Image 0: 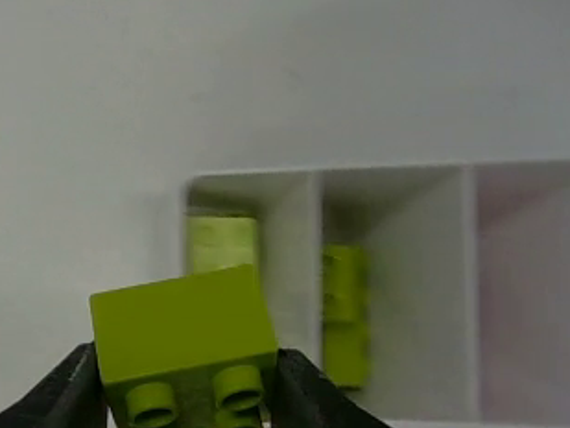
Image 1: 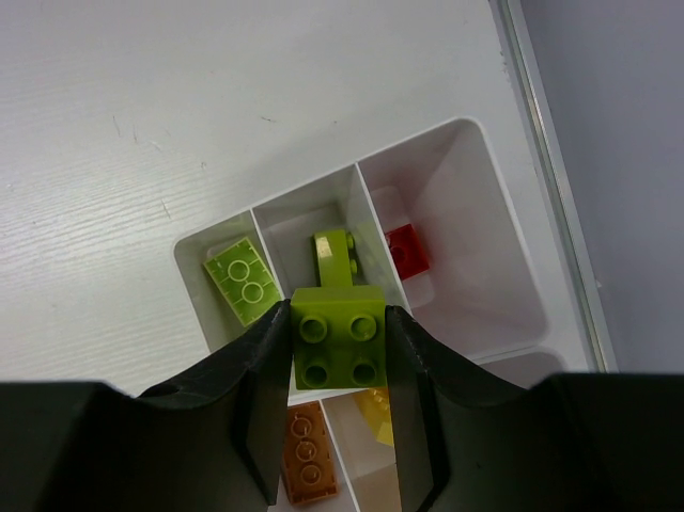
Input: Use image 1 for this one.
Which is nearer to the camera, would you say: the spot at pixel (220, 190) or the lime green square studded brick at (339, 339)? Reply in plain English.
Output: Of the spot at pixel (220, 190) and the lime green square studded brick at (339, 339), nearest the camera position is the lime green square studded brick at (339, 339).
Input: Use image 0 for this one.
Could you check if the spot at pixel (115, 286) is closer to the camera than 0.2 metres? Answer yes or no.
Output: No.
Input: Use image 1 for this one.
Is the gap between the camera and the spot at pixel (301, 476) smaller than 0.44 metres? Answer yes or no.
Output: Yes.
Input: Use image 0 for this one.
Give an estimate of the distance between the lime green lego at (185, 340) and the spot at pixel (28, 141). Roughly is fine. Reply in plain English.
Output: A straight line from the lime green lego at (185, 340) to the spot at pixel (28, 141) would be 0.23 metres long.
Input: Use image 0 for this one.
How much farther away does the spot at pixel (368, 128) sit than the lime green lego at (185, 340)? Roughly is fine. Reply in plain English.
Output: Compared with the lime green lego at (185, 340), the spot at pixel (368, 128) is farther from the lens by 0.26 metres.
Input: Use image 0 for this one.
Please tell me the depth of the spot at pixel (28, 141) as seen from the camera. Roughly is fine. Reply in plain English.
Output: The picture puts the spot at pixel (28, 141) at a depth of 0.33 metres.
